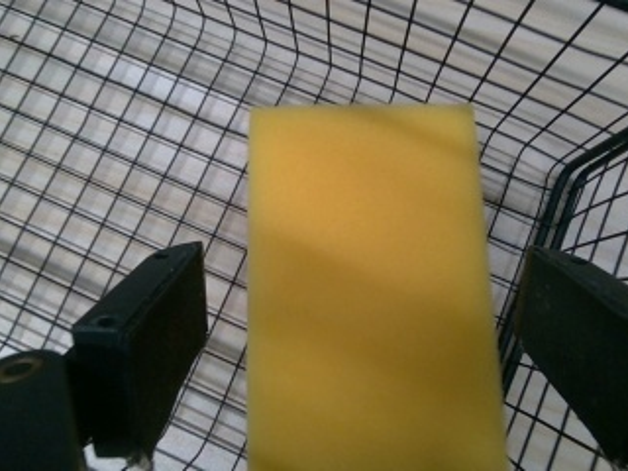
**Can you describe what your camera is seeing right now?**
A yellow, sponge-like block sits between two dark gripper fingers, with a black wire mesh basket and a pale surface behind it.

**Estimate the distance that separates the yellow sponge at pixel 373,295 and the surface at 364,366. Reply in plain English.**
Close to 2.1 cm.

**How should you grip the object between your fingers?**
Gently, by its two long sides.

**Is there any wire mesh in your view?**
Yes, there is.

